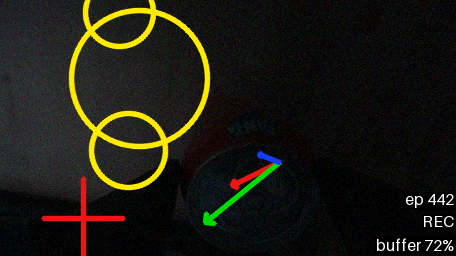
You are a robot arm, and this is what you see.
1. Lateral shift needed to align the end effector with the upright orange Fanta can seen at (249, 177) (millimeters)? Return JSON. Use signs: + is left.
{"left_mm": 2}
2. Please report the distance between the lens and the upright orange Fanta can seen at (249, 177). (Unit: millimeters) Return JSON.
{"answer_mm": 93}
